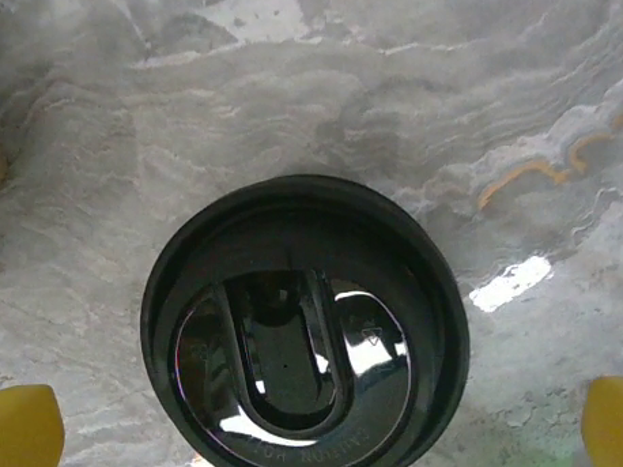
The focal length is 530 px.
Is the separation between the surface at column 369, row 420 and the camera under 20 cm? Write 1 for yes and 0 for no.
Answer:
1
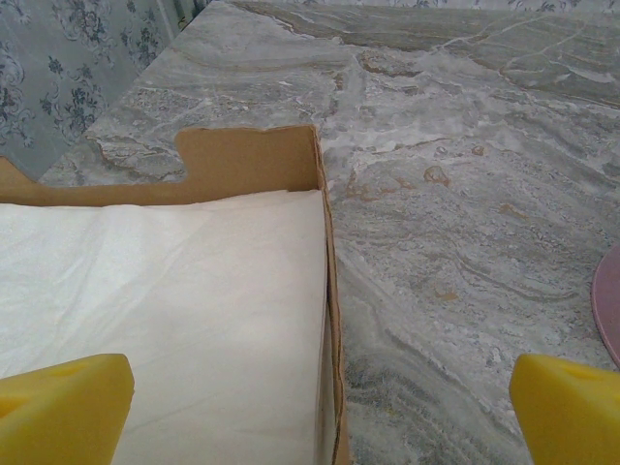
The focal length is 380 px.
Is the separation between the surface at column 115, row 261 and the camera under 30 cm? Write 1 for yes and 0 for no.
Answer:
1
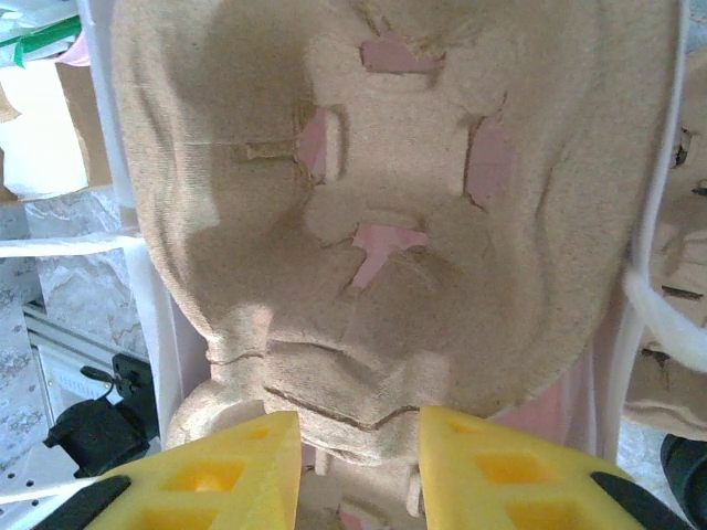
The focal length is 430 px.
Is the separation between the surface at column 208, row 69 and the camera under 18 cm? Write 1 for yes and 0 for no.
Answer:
1
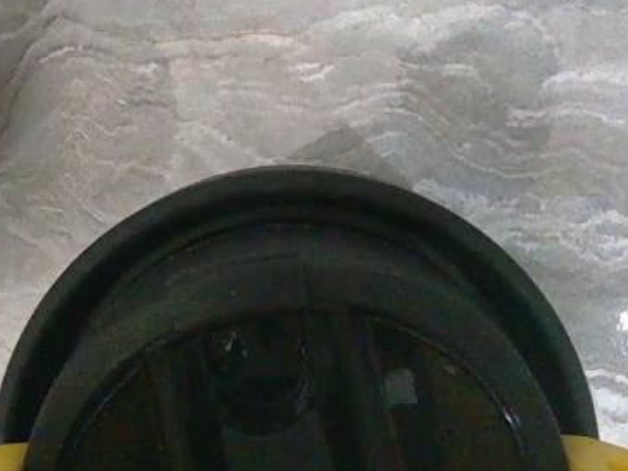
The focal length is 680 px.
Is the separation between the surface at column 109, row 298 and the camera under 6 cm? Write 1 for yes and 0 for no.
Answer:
0
